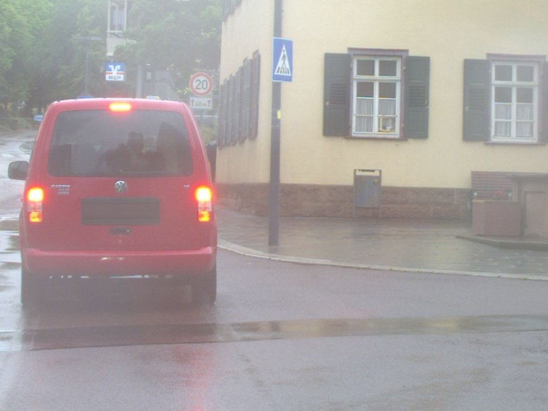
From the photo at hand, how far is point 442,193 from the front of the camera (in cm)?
3479

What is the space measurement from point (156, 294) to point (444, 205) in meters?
19.6

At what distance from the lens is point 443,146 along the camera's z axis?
3487 centimetres

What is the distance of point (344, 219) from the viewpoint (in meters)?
34.7

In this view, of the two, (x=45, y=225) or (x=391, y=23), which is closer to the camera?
(x=45, y=225)

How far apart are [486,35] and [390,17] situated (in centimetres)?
186

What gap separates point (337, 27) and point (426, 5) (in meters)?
1.75

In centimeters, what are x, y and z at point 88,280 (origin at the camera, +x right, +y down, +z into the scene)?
(-164, 66, 1638)

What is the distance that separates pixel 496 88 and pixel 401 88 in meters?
5.11

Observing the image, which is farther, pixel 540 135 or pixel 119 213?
pixel 540 135

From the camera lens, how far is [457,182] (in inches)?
1372

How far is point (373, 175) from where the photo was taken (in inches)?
1350

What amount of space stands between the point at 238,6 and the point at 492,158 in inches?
476

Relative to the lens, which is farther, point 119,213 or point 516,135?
point 516,135

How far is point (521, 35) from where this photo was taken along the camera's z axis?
115 feet

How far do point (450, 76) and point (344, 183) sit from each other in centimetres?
286

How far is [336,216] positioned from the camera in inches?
1363

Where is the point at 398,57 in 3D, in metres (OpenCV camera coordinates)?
(2.35, -2.78, 34.92)

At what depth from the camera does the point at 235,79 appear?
46138 millimetres

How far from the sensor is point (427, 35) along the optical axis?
34.9m

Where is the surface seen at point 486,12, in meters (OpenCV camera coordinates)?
(4.03, -3.65, 34.96)
